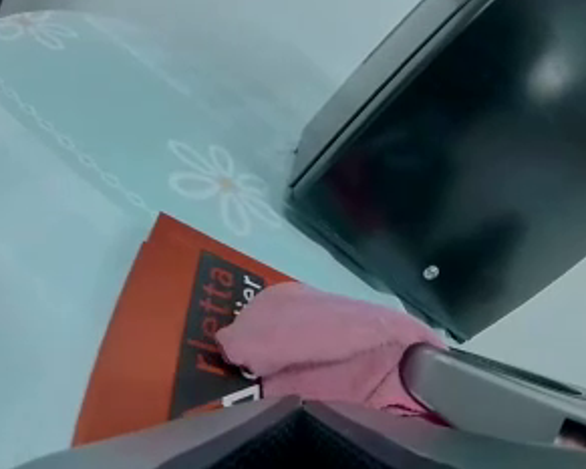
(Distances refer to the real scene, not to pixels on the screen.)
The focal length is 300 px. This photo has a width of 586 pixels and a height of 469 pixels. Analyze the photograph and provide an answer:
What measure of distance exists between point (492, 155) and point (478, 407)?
11.55 inches

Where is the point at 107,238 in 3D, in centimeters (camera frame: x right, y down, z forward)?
(-12.8, 0.2, 19.2)

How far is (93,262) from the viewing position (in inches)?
6.83

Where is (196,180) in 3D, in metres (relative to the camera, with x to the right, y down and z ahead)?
(-0.101, -0.057, 0.309)

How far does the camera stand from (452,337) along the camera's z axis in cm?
46.5

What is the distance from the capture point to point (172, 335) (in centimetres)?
14.1

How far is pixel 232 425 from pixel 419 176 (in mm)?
312

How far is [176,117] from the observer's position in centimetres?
37.0

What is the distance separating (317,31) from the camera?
74.9 centimetres

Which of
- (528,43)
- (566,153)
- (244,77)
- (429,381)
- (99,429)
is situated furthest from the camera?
(244,77)

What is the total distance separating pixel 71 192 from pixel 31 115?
96 mm

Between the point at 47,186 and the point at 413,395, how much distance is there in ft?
0.860

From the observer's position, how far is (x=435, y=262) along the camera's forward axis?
37.6 cm

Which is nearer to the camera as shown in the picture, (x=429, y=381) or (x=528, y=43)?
(x=429, y=381)

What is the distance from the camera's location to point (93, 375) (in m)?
0.105

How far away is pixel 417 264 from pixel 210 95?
1.442 feet

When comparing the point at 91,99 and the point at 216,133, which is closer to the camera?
the point at 91,99

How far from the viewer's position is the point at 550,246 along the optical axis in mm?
349

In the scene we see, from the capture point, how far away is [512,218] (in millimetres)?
333

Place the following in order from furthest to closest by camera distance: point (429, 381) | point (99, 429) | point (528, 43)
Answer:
point (528, 43), point (429, 381), point (99, 429)

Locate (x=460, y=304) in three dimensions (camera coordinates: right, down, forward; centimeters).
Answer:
(25.2, 10.6, 41.5)

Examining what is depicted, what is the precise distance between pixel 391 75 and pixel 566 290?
1.428 m
